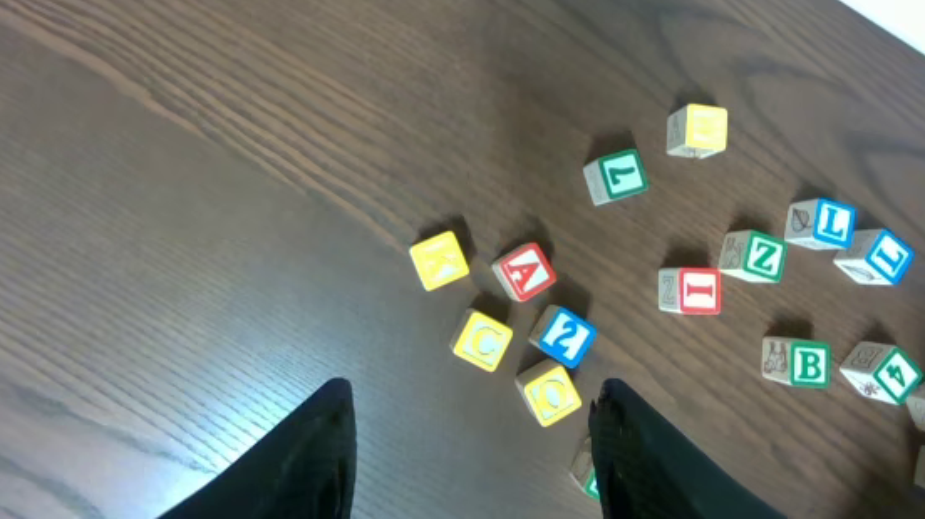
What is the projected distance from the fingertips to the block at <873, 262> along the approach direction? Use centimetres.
26.3 cm
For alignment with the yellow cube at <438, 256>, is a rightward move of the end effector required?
no
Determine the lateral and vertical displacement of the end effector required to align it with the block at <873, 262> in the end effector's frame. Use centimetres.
29.0 cm right, 12.6 cm down
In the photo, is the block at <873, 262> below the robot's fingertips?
no
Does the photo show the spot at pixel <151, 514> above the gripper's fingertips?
no
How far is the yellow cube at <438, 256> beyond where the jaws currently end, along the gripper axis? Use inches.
9.1 in
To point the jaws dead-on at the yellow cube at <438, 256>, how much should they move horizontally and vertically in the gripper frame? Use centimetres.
2.0 cm left, 10.3 cm down
